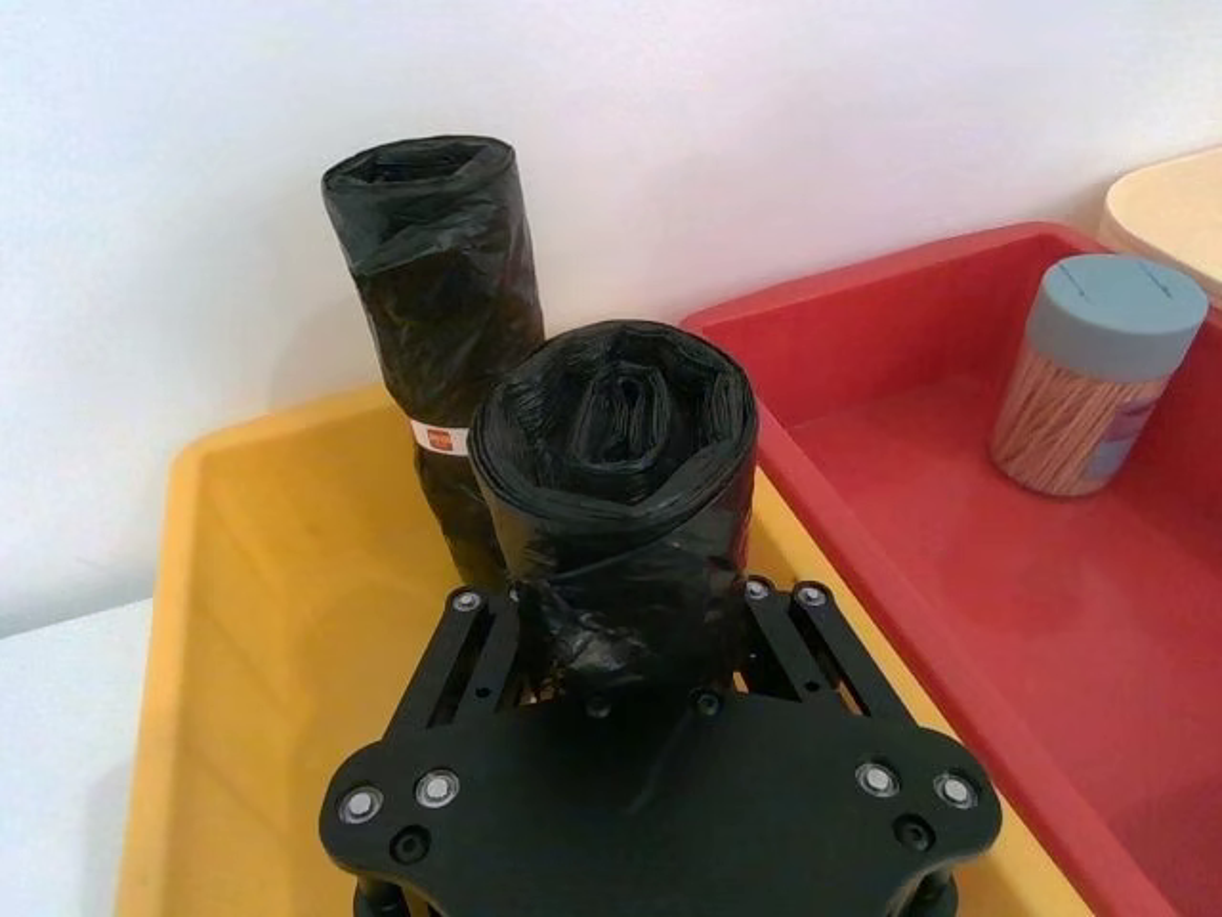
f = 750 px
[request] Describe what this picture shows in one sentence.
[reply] A black gripper holds a roll of black plastic bags over a yellow tray, with a second roll leaning against the white wall and a red tray alongside containing a clear container of thin wooden sticks.
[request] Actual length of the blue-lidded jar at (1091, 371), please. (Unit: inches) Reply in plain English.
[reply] Looks like 3.6 inches.
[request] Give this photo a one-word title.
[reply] Gripping
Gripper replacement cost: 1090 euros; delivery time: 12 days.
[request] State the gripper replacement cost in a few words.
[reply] 1090 euros
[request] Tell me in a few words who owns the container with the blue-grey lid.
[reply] Can't tell from the photo.
